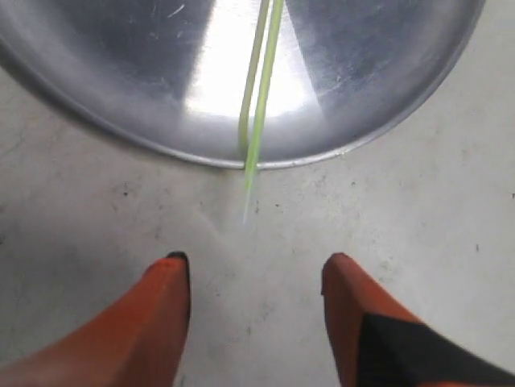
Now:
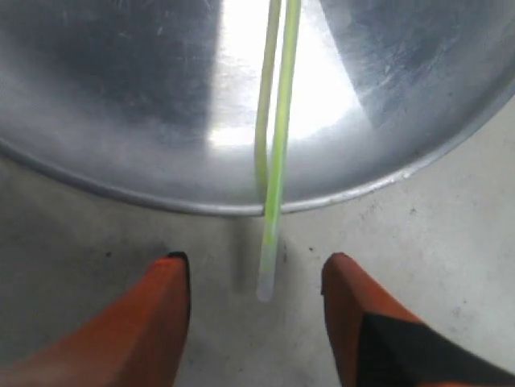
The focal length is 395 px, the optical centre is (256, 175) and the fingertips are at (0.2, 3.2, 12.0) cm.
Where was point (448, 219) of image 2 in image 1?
[379, 192]
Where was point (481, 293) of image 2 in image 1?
[404, 253]
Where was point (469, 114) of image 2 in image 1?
[394, 112]
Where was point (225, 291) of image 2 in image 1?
[210, 230]
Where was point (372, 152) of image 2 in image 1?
[324, 133]
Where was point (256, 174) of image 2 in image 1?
[238, 139]
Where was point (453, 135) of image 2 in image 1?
[382, 125]
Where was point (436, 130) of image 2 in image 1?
[370, 122]
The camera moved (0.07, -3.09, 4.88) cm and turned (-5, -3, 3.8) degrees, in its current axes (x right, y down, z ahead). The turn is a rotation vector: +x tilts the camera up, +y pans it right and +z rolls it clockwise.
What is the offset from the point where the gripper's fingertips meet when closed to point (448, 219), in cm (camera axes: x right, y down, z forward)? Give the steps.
Same point in image 1: (379, 192)
Lens distortion: small
With the camera's turn undone = (379, 192) rotated by (5, 3, -3.8) degrees = (402, 148)
Disparity in y = 148 - 219 = -71 px
Pixels from centre = 148 - 175 = -27 px
Depth = (focal length × move down - pixels from centre × move ahead) / disparity = (395 × (-3.09) - (-27) × 4.88) / (-71) = (-1220.55 - (-131.76)) / (-71) = -1088.79 / (-71) = 15.3 cm
Right of the camera = (x - centre x) × depth / focal length = (448 - 256) × 15.3 / 395 = 7.4 cm
Down from the camera = (y - centre y) × depth / focal length = (219 - 175) × 15.3 / 395 = 1.7 cm
Offset = (right, down, depth) - fingertips = (7.4, 1.7, 15.3) - (0.2, 3.2, 12.0) = (7.2, -1.5, 3.3) cm
Would closing now pinch that exact spot? no
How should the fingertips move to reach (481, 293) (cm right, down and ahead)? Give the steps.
Same point in image 1: (404, 253)
Lens distortion: small
With the camera's turn undone = (404, 253) rotated by (5, 3, -3.8) degrees = (430, 208)
Disparity in y = 208 - 293 = -85 px
Pixels from centre = 208 - 175 = 33 px
Depth = (focal length × move down - pixels from centre × move ahead) / disparity = (395 × (-3.09) - 33 × 4.88) / (-85) = (-1220.55 - 161.04) / (-85) = -1381.59 / (-85) = 16.3 cm
Right of the camera = (x - centre x) × depth / focal length = (481 - 256) × 16.3 / 395 = 9.3 cm
Down from the camera = (y - centre y) × depth / focal length = (293 - 175) × 16.3 / 395 = 4.9 cm
Offset = (right, down, depth) - fingertips = (9.3, 4.9, 16.3) - (0.2, 3.2, 12.0) = (9.1, 1.7, 4.3) cm
Would closing now pinch that exact spot? no
